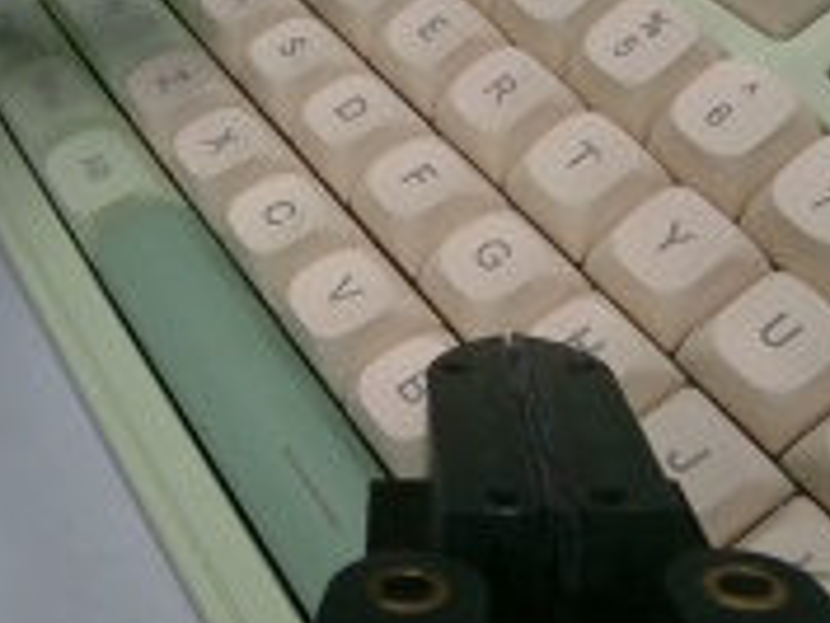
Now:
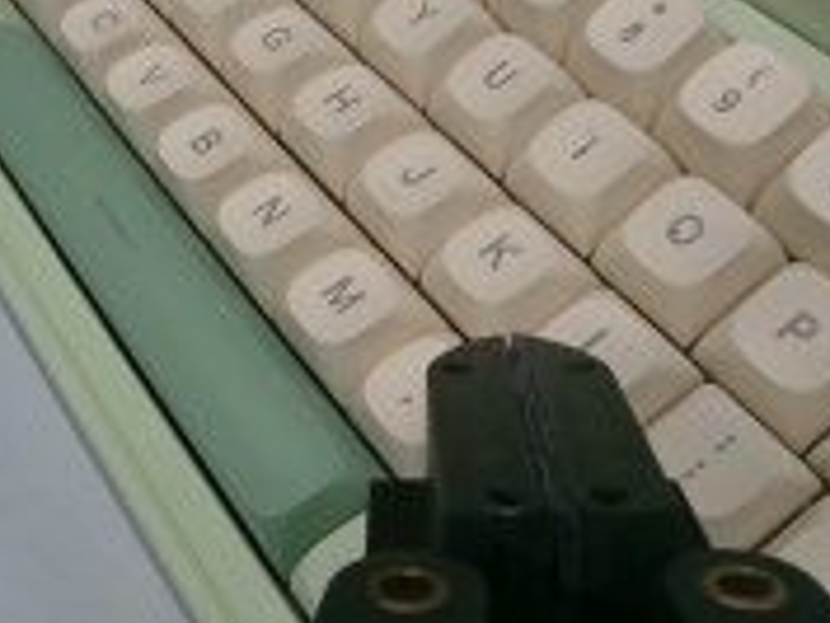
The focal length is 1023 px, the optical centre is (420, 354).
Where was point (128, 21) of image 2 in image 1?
[300, 216]
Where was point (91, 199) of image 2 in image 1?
[264, 445]
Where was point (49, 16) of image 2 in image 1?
[206, 198]
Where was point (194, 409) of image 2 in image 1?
out of view
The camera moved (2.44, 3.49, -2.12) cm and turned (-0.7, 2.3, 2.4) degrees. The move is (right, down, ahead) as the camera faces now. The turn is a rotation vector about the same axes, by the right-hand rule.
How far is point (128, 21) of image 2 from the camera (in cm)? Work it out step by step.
Same point in image 1: (300, 216)
Lens distortion: small
With the camera's turn undone = (300, 216) rotated by (0.7, -2.3, -2.4) degrees = (252, 208)
Parallax in y = 208 - 21 = 187 px
Pixels from centre = 208 - 354 = -146 px
Depth = (focal length · move down - pixels from centre · move ahead) / parallax = (1023 · 3.49 - (-146) · (-2.12)) / 187 = (3570.27 - 309.52) / 187 = 3260.75 / 187 = 17.4 cm
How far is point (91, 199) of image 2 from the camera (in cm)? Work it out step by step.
Same point in image 1: (264, 445)
Lens distortion: small
With the camera's turn undone = (264, 445) rotated by (0.7, -2.3, -2.4) degrees = (226, 440)
Parallax in y = 440 - 199 = 241 px
Pixels from centre = 440 - 354 = 86 px
Depth = (focal length · move down - pixels from centre · move ahead) / parallax = (1023 · 3.49 - 86 · (-2.12)) / 241 = (3570.27 - (-182.32)) / 241 = 3752.59 / 241 = 15.6 cm
